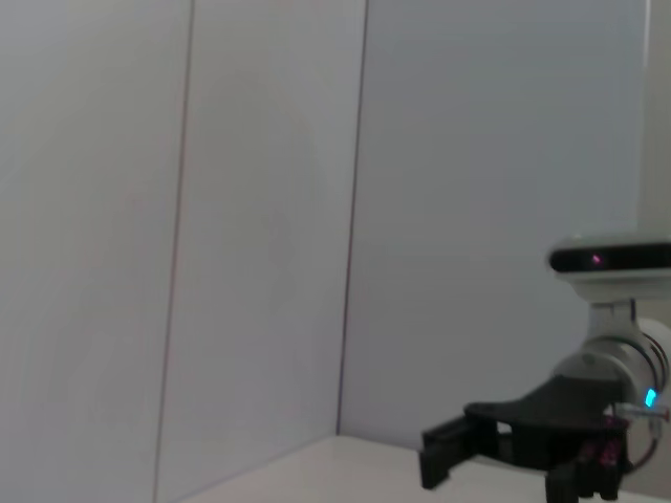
Compute the depth of the spot at pixel x=239, y=74 in camera coordinates.
Around 69.2 cm.
At what distance from the camera does the spot at pixel x=68, y=100 appear?
Around 49.7 cm.
What is the depth value of the spot at pixel x=22, y=443?
Around 48.1 cm.
How long would a straight line from the spot at pixel x=250, y=281 to the spot at pixel x=239, y=74 be?
Around 22.7 cm.
